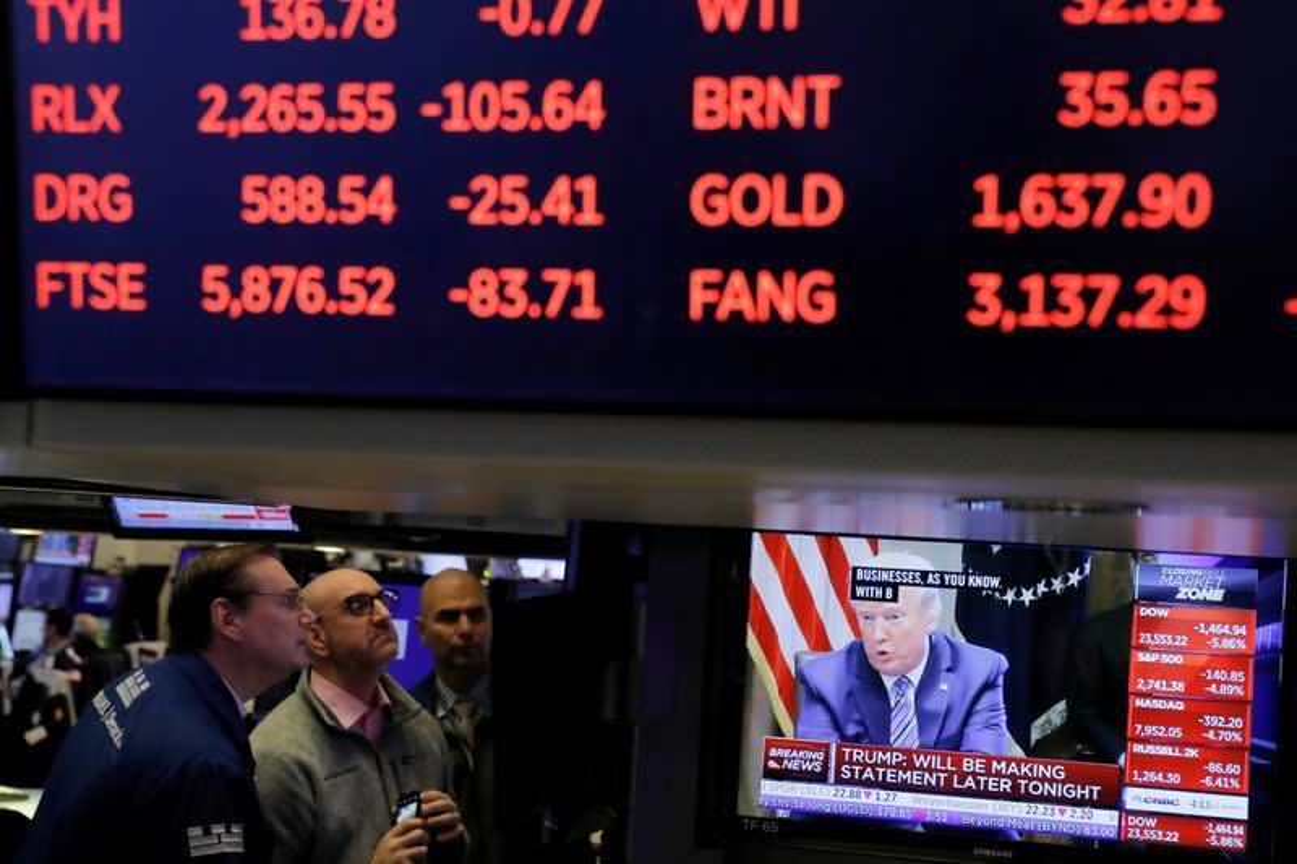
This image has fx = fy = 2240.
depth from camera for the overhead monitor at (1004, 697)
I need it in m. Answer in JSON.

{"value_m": 4.19}

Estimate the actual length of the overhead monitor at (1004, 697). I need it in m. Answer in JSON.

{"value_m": 1.02}

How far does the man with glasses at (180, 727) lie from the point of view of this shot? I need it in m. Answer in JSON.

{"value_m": 3.48}

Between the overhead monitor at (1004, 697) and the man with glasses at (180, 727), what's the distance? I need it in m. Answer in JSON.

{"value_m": 1.57}

